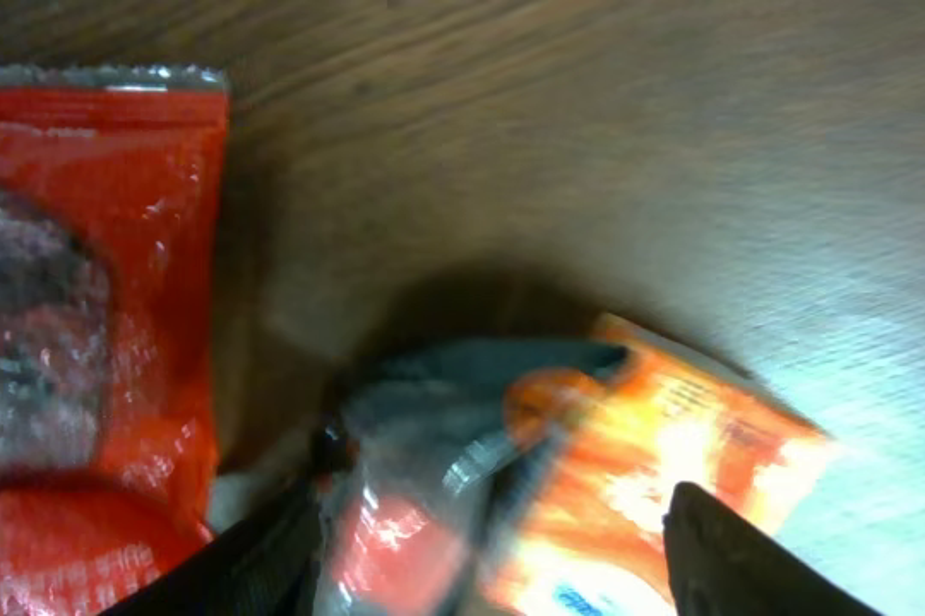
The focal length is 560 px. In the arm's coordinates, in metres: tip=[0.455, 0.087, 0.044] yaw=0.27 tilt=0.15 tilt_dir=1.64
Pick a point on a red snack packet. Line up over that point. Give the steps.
Red snack packet: at (88, 146)
Spot straight below the gripper: (488, 449)
Error right in the picture ≈ -0.080 m
Error up in the picture ≈ 0.060 m
Picture right, in the arm's axes = (cos(yaw), sin(yaw)) = (cos(0.27), sin(0.27)) = (0.964, 0.267)
Picture up, in the arm's axes = (-sin(yaw), cos(yaw)) = (-0.267, 0.964)
Move = error right * picture right + error up * picture up = -0.080 * (0.964, 0.267) + 0.060 * (-0.267, 0.964) = (-0.093, 0.036) m
Target = tip + move = (0.455, 0.087) + (-0.093, 0.036) = (0.362, 0.123) m
Distance to move = sqrt((-0.093)^2 + 0.036^2) = 0.100 m
Lined up to begin with (within 0.02 m)? 0.100 >= 0.02, so no
